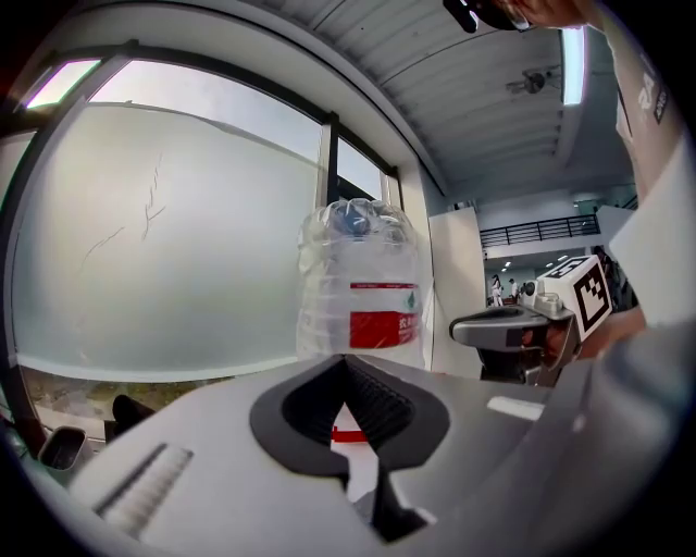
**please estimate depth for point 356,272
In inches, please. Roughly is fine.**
10 in.

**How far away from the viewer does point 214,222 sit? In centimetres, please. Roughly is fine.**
58 cm.

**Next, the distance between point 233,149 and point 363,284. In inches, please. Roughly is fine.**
38 in.

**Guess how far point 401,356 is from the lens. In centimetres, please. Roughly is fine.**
25 cm.

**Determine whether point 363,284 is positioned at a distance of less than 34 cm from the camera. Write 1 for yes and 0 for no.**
1

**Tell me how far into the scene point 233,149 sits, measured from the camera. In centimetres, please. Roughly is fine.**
61 cm.

